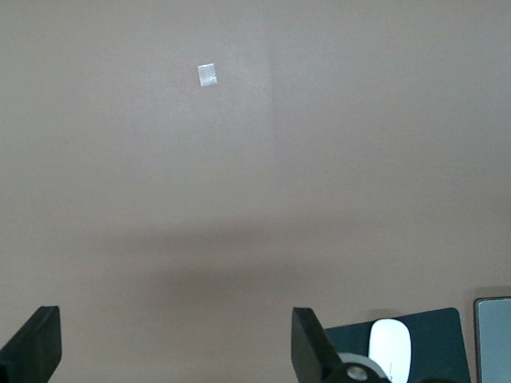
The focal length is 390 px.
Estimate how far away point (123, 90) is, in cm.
58.1
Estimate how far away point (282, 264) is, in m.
0.59
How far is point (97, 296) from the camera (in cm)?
60.6
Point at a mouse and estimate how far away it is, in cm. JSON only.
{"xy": [391, 343], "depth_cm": 57.4}
